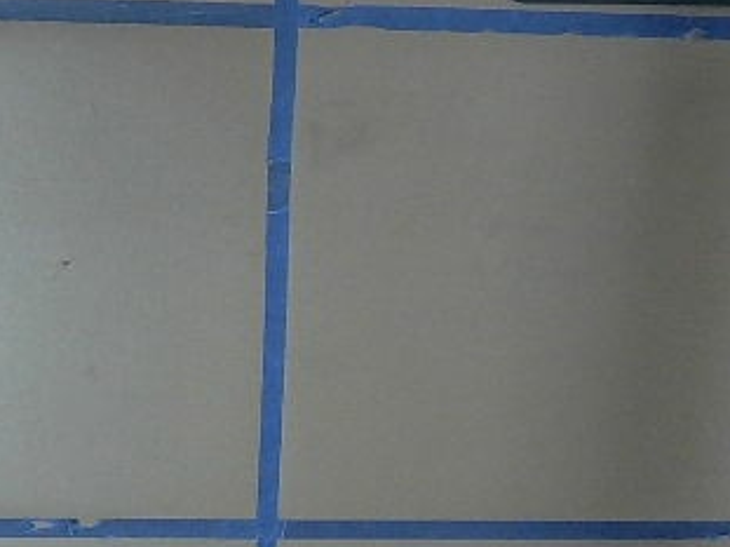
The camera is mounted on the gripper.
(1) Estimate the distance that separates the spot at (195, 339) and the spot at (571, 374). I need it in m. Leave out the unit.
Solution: 0.176
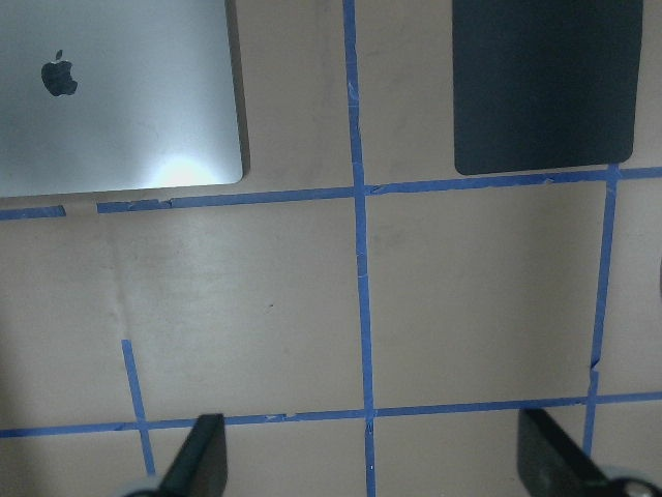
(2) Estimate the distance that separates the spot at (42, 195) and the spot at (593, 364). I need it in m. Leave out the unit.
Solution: 0.576
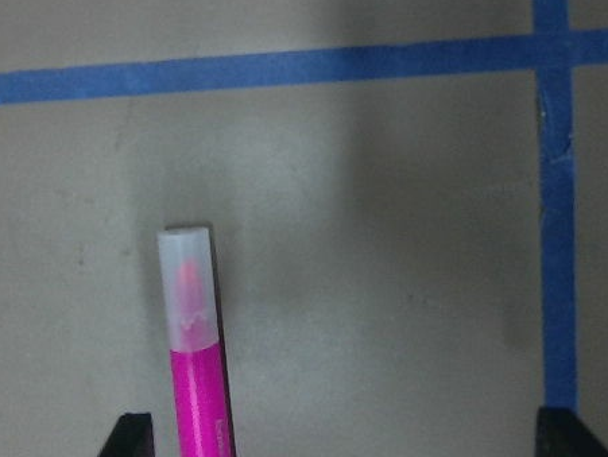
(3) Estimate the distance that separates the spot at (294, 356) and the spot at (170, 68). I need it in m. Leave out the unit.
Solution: 0.092
